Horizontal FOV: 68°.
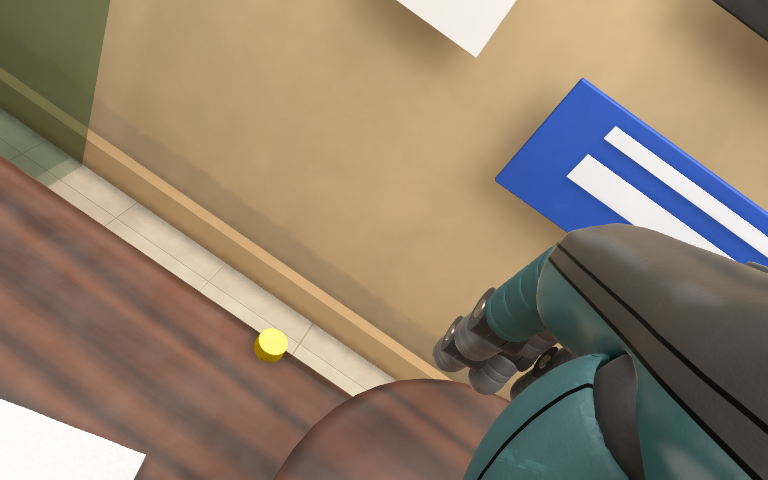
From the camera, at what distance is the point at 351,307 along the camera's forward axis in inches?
66.77

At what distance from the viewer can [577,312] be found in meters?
0.11

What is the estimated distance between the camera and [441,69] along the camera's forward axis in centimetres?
119.5

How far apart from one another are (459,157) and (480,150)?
53mm

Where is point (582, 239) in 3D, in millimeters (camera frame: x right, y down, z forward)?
(43, 0, 122)

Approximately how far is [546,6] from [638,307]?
1101 millimetres

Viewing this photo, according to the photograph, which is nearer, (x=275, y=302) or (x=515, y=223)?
(x=515, y=223)

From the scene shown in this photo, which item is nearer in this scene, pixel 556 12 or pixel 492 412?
pixel 492 412

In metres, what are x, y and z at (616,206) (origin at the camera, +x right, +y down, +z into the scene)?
(0.443, -0.064, 1.080)

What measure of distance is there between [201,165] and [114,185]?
0.25m

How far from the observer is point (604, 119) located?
1.00 meters

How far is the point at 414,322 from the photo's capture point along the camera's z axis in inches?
64.53

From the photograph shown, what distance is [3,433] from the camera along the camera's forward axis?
0.41 meters

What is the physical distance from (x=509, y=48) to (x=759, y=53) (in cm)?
43.0

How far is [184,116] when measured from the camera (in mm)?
1510

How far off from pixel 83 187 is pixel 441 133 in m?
0.99

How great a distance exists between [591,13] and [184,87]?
98.7 centimetres

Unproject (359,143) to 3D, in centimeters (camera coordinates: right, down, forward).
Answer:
(-5.9, -23.3, 136.7)

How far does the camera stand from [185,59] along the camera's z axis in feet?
4.62

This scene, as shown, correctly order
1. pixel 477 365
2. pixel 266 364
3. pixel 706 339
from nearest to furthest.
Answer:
pixel 706 339 → pixel 477 365 → pixel 266 364

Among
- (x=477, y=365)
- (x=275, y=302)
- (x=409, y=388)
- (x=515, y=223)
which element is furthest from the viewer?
(x=275, y=302)

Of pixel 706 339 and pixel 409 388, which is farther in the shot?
pixel 409 388

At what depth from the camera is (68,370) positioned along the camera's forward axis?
1.517ft
